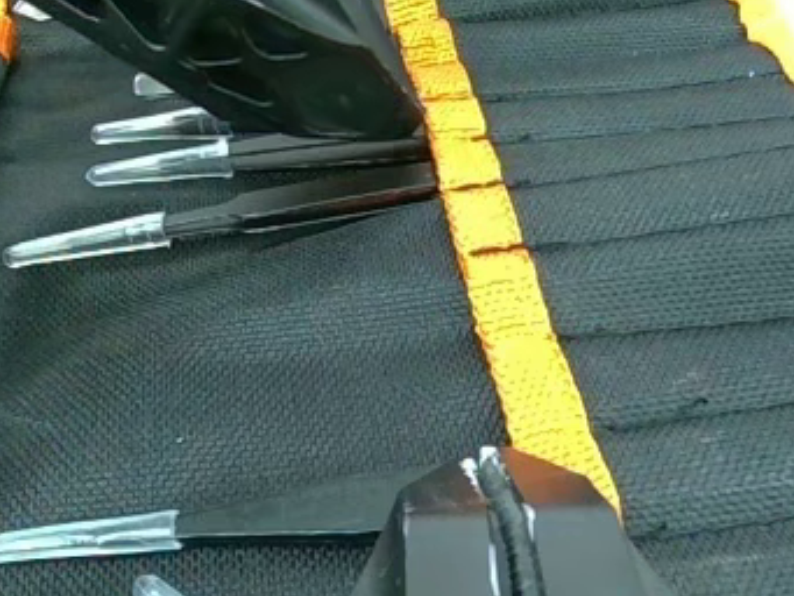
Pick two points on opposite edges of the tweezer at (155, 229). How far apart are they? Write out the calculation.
Real size ≈ 7.1 cm
Edge pixels: (3, 257), (433, 179)
Apparent size = √((433 − 3)² + (257 − 179)²) = 437 px
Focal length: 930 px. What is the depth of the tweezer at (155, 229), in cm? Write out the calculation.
Distance = focal length × real size ÷ apparent size = 930 × 7.1 ÷ 437 = 15.1 cm
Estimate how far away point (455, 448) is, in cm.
11.6
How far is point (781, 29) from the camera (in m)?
0.175
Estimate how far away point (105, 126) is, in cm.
16.8
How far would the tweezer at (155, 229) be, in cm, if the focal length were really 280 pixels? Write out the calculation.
Distance = focal length × real size ÷ apparent size = 280 × 7.1 ÷ 437 = 4.5 cm
